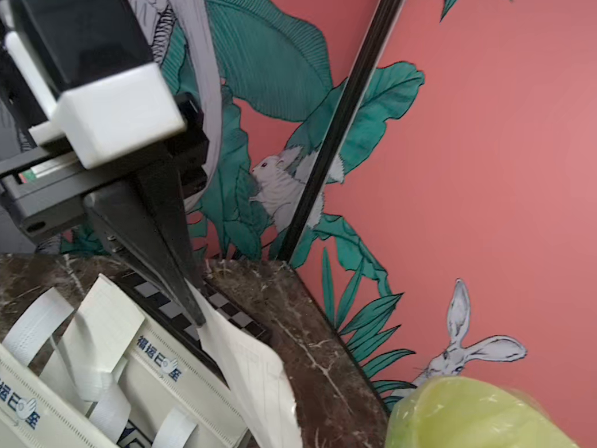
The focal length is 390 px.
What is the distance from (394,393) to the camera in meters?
0.79

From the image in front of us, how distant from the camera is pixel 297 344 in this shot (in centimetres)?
81.8

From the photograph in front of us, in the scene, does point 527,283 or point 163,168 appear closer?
point 163,168

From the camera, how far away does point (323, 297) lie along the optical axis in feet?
3.21

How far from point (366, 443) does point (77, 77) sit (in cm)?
71.4

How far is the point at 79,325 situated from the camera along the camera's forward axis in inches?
14.70

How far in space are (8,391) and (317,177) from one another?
0.80 m

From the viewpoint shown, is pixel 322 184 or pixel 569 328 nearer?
pixel 569 328

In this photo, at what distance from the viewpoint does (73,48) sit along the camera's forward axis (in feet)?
0.40

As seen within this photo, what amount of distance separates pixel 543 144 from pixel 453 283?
268mm

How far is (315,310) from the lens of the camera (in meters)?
0.94

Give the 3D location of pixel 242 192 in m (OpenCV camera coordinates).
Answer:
(-0.130, -0.066, 0.943)

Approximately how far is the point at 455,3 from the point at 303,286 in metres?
0.67

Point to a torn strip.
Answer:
[258,397]

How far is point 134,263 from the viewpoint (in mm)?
228

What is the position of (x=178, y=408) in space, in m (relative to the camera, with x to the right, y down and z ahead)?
(-0.104, 0.152, 0.336)

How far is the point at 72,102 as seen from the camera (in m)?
0.12

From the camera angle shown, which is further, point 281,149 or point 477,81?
point 281,149
